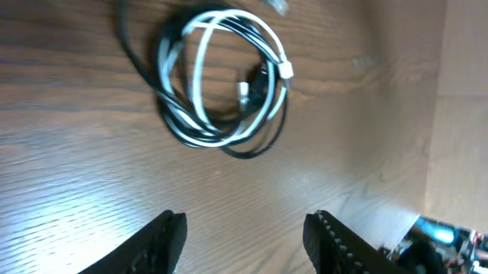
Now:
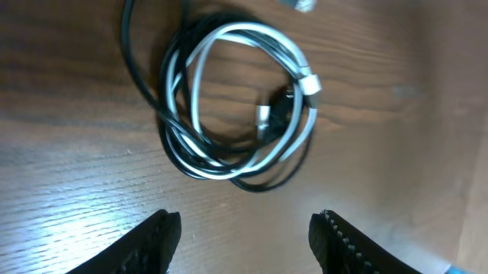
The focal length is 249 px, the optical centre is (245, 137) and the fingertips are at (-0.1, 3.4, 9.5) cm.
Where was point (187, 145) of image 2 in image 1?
[182, 121]
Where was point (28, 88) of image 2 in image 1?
[43, 81]
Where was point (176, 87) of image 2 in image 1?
[171, 72]
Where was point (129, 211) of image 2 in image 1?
[139, 182]
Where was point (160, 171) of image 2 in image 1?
[162, 146]
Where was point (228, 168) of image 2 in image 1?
[219, 137]
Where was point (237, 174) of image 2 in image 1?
[227, 142]
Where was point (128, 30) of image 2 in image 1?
[126, 24]
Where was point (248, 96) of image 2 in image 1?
[228, 75]
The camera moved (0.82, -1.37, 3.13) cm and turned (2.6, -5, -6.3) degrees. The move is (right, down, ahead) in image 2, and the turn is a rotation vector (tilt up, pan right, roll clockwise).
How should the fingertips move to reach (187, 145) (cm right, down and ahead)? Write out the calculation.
In image 1: (182, 121)
Lens distortion: small
With the camera's turn undone = (182, 121) rotated by (-2.6, 5, 6.3) degrees = (206, 127)
Disparity in x = 206 − 187 = 19 px
Pixels from centre = 206 − 245 = -39 px
Depth = (focal length × move right − pixels from centre × move ahead) ÷ disparity = (249 × 0.82 − (-39) × 3.13) ÷ 19 = (204.18 − (-122.07)) ÷ 19 = 326.25 ÷ 19 = 17.2 cm
Right of the camera = (x − centre x) × depth ÷ focal length = (187 − 245) × 17.2 ÷ 249 = -4.0 cm
Down from the camera = (y − centre y) × depth ÷ focal length = (145 − 137) × 17.2 ÷ 249 = 0.6 cm
From the fingertips = (right, down, depth) − fingertips = (-4.0, 0.6, 17.2) − (-0.1, 3.4, 9.5) = (-3.9, -2.8, 7.7) cm
Between the fingers? no
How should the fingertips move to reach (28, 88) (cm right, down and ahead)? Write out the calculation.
In image 1: (43, 81)
Lens distortion: small
With the camera's turn undone = (43, 81) rotated by (-2.6, 5, 6.3) degrees = (85, 77)
Disparity in x = 85 − 28 = 57 px
Pixels from centre = 85 − 245 = -160 px
Depth = (focal length × move right − pixels from centre × move ahead) ÷ disparity = (249 × 0.82 − (-160) × 3.13) ÷ 57 = (204.18 − (-500.8)) ÷ 57 = 704.98 ÷ 57 = 12.4 cm
Right of the camera ≈ -11.0 cm
Down from the camera ≈ -2.5 cm
From the fingertips = (right, down, depth) − fingertips = (-11.0, -2.5, 12.4) − (-0.1, 3.4, 9.5) = (-10.9, -5.9, 2.9) cm
Between the fingers? no
